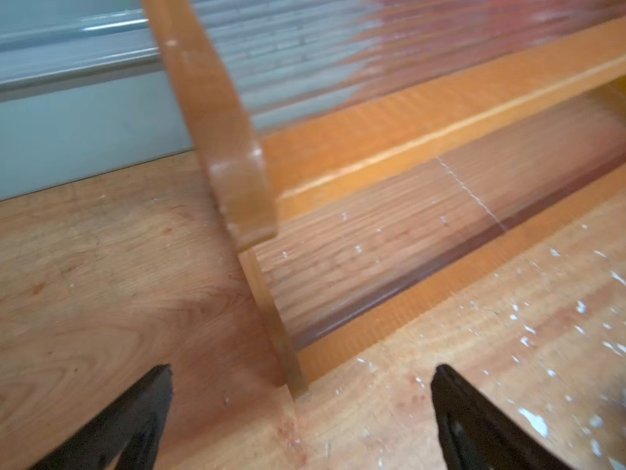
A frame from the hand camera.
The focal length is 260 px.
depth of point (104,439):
6.0cm
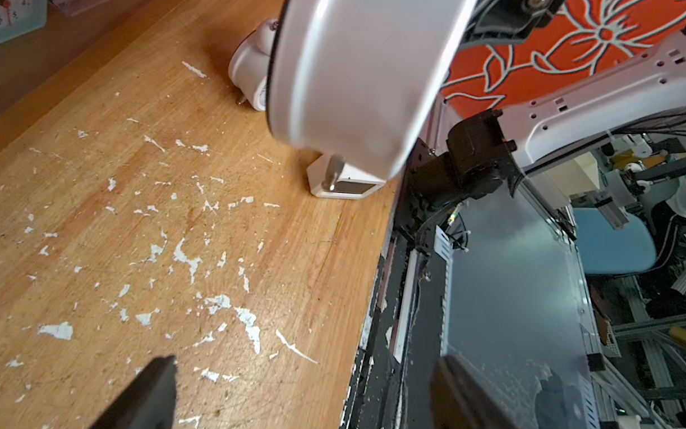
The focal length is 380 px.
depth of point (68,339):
23.1cm
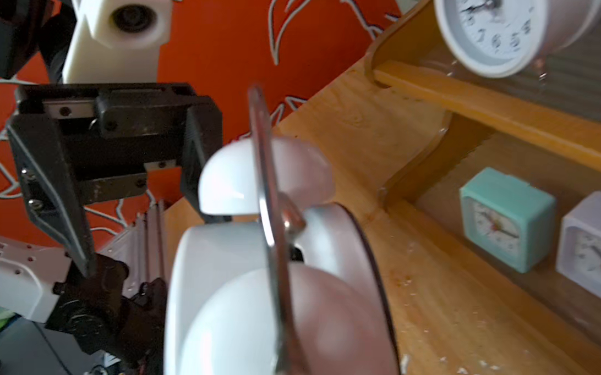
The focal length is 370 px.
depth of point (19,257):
36.2cm
